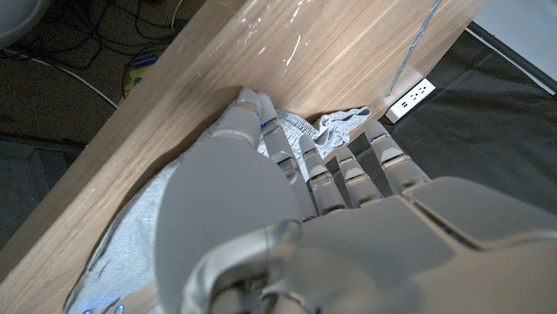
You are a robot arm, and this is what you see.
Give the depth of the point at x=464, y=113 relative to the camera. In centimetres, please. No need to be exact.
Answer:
roughly 66cm
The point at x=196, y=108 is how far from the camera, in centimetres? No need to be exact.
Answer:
roughly 13cm
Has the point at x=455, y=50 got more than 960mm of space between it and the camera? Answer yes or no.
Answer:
no
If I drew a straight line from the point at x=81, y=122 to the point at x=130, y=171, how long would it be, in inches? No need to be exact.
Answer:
roughly 49in
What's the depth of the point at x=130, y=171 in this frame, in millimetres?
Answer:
roughly 139mm
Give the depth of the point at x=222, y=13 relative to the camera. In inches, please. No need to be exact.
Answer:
roughly 4in
